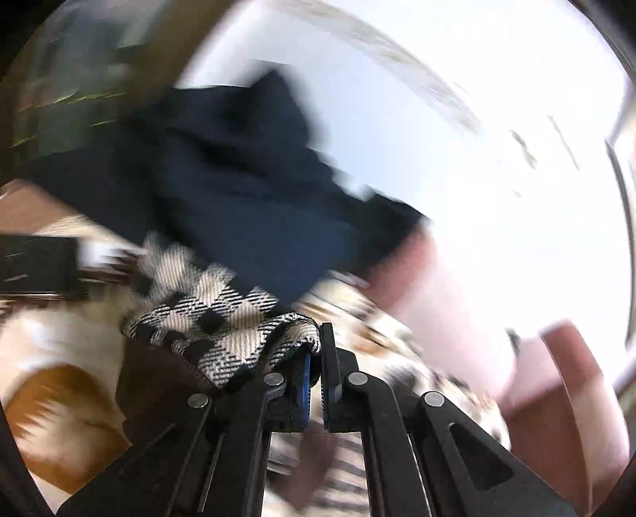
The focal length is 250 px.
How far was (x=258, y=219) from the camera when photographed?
0.817 feet

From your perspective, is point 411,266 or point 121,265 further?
point 411,266

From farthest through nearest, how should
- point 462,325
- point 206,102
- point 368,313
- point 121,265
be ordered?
point 462,325 → point 368,313 → point 206,102 → point 121,265

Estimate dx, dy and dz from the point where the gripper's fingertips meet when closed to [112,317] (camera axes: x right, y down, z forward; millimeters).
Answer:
(-188, 12, 34)

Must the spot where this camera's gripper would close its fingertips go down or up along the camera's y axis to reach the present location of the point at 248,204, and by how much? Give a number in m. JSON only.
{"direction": "up", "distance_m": 0.100}

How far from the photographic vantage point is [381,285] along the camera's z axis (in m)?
0.543

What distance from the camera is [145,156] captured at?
237 millimetres

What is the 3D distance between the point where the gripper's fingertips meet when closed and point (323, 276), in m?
0.181

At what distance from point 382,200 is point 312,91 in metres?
0.410

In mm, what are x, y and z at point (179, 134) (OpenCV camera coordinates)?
(-176, -170, 245)

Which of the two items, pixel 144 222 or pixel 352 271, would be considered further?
pixel 352 271

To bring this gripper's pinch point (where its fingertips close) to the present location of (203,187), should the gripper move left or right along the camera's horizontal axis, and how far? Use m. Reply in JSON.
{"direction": "left", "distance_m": 0.122}

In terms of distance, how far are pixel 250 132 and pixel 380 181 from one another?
521 mm

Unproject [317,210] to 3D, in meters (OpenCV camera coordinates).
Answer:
(0.002, -0.071, 0.304)

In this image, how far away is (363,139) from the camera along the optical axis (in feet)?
2.119

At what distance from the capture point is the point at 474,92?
497 millimetres

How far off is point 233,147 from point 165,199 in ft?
0.340

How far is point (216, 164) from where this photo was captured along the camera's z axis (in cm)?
27.5

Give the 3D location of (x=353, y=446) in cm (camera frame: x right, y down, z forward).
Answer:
(4.3, 20.4, 22.1)

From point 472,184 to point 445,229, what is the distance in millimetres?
178

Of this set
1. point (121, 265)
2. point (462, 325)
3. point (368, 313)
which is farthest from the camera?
point (462, 325)

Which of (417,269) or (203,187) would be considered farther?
(417,269)

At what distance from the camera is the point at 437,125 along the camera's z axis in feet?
1.904

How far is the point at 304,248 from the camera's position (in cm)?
28.5

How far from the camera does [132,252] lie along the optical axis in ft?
0.730

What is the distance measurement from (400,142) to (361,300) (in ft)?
1.632
